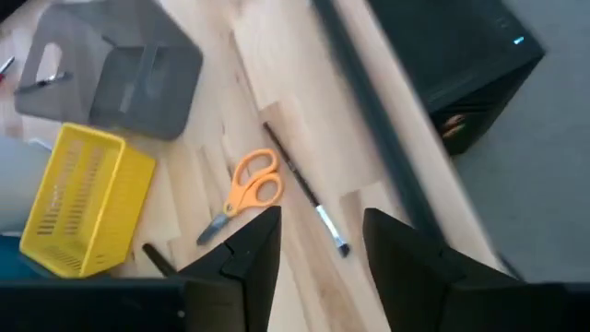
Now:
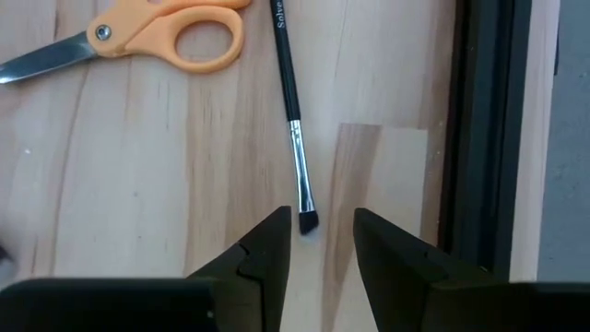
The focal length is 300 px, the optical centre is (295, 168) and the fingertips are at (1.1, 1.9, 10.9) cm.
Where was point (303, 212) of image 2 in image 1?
[339, 246]
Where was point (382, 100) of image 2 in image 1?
[353, 177]
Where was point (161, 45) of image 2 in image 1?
[252, 201]
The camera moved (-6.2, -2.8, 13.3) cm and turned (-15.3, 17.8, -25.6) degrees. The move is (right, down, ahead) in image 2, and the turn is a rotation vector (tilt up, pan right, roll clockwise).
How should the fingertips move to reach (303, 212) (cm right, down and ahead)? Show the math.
In image 1: (339, 246)
Lens distortion: small
Corrected for the turn = (339, 246) rotated by (15.3, -17.8, 25.6) degrees = (228, 157)
Parallax in x = 228 - 303 = -75 px
Pixels from centre = 228 - 295 = -67 px
Depth = (focal length * move right - pixels from centre * move ahead) / parallax = (300 * (-6.2) - (-67) * 13.3) / (-75) = (-1860 - (-891.1)) / (-75) = -968.9 / (-75) = 12.9 cm
Right of the camera = (x - centre x) * depth / focal length = (303 - 295) * 12.9 / 300 = 0.3 cm
Down from the camera = (y - centre y) * depth / focal length = (212 - 168) * 12.9 / 300 = 1.9 cm
Offset = (right, down, depth) - fingertips = (0.3, 1.9, 12.9) - (1.1, 1.9, 10.9) = (-0.8, 0.0, 2.0) cm
Would closing now pinch that exact spot? no
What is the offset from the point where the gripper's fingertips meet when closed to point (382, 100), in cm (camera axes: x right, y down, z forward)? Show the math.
In image 1: (353, 177)
Lens distortion: small
Corrected for the turn = (353, 177) rotated by (15.3, -17.8, 25.6) degrees = (270, 102)
Parallax in x = 270 - 382 = -112 px
Pixels from centre = 270 - 295 = -25 px
Depth = (focal length * move right - pixels from centre * move ahead) / parallax = (300 * (-6.2) - (-25) * 13.3) / (-112) = (-1860 - (-332.5)) / (-112) = -1527.5 / (-112) = 13.6 cm
Right of the camera = (x - centre x) * depth / focal length = (382 - 295) * 13.6 / 300 = 3.9 cm
Down from the camera = (y - centre y) * depth / focal length = (100 - 168) * 13.6 / 300 = -3.1 cm
Offset = (right, down, depth) - fingertips = (3.9, -3.1, 13.6) - (1.1, 1.9, 10.9) = (2.8, -5.0, 2.7) cm
Would closing now pinch that exact spot? no
